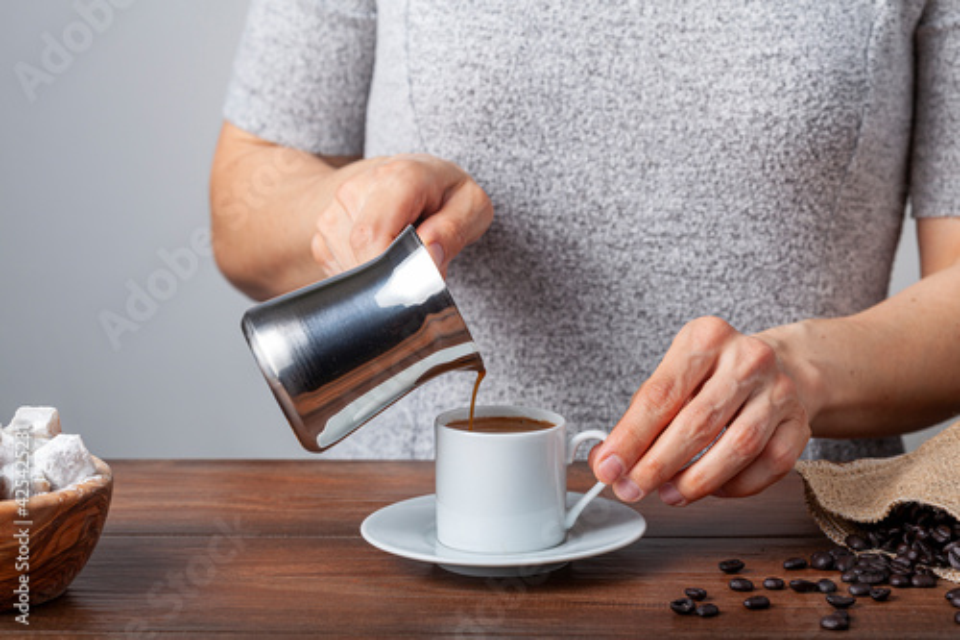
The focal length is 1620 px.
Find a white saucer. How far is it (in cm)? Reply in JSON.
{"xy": [425, 546], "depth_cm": 71.3}
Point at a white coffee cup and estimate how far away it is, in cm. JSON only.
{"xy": [505, 483], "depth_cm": 71.1}
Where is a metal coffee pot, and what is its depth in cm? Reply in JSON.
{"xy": [358, 341], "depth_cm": 66.9}
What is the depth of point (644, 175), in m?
0.945
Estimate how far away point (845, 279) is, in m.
0.975
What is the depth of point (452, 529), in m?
0.718
